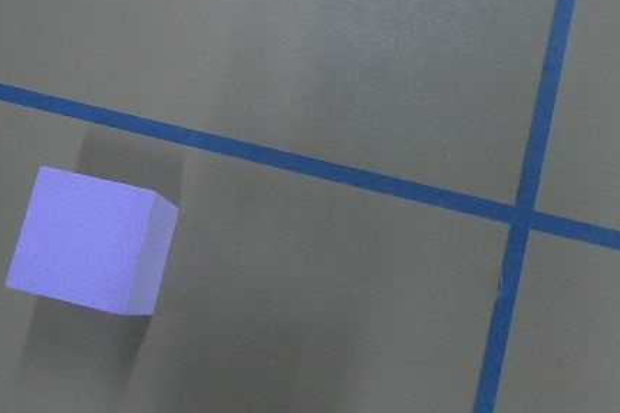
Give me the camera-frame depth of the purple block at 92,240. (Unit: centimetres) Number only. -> 31.8
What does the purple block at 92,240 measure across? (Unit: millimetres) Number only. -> 77
